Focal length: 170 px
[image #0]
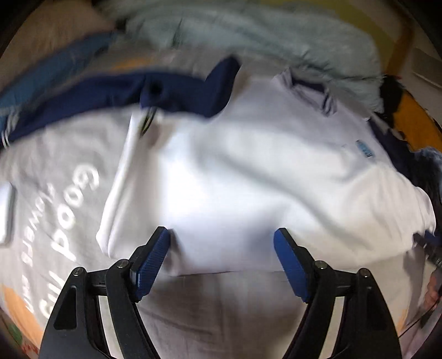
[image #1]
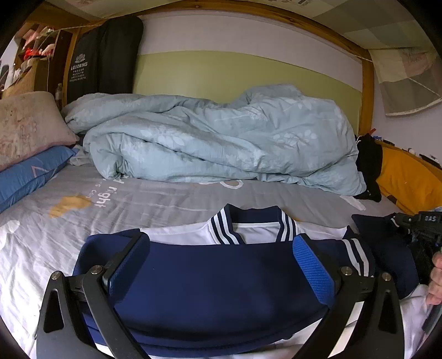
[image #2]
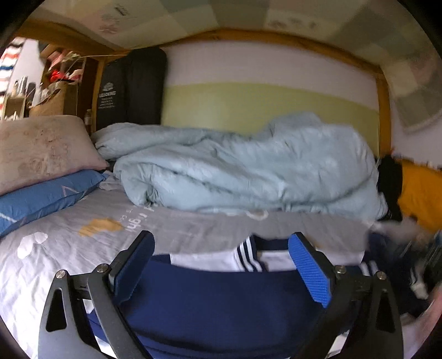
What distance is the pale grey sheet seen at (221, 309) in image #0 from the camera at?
9.9 cm

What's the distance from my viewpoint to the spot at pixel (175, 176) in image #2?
52.5 cm

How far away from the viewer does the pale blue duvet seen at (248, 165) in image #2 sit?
59.1 cm

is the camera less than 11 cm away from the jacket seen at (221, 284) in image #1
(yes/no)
No

